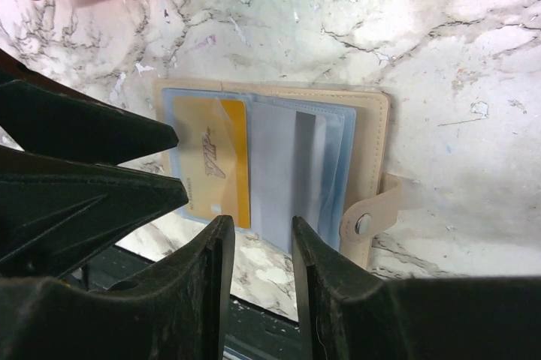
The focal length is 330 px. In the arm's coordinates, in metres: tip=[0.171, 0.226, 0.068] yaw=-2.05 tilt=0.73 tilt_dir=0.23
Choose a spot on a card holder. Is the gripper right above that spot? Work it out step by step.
Card holder: at (365, 226)
Spot straight below the gripper: (302, 193)
Offset right in the image ≈ 0.042 m
Offset up in the image ≈ -0.001 m
Image right, in the arm's axes = (cos(yaw), sin(yaw)) = (cos(-2.05), sin(-2.05)) = (-0.461, -0.887)
Image up, in the arm's axes = (-sin(yaw), cos(yaw)) = (0.887, -0.461)
Move = offset right × image right + offset up × image up = 0.042 × (-0.461, -0.887) + (-0.001) × (0.887, -0.461) = (-0.020, -0.037) m
Goal = tip + move = (0.171, 0.226) + (-0.020, -0.037) = (0.151, 0.189) m
Distance to move = √((-0.020)² + (-0.037)²) = 0.042 m
Lined up (within 0.02 m)? 0.042 ≥ 0.02, so no
